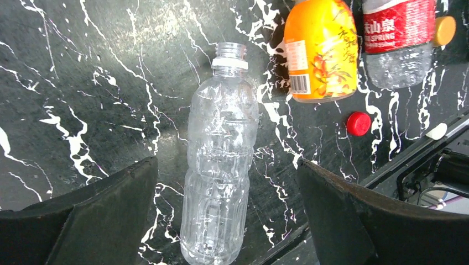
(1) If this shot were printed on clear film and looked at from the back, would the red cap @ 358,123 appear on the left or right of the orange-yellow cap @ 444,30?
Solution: Right
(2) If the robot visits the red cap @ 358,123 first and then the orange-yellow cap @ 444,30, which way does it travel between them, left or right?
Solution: Right
